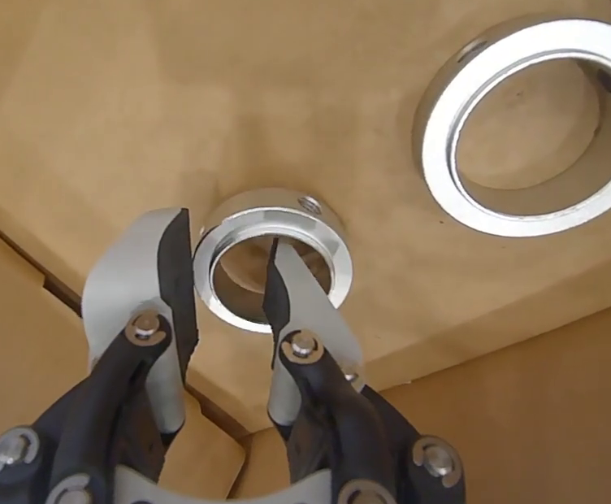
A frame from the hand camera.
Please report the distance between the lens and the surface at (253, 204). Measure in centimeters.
11.0 cm
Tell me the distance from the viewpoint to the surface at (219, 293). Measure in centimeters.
12.1 cm
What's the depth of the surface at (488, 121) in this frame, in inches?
4.1 in
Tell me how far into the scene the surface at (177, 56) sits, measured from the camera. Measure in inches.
4.0 in
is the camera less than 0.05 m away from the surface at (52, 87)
no
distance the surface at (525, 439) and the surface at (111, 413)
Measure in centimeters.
12.0 cm
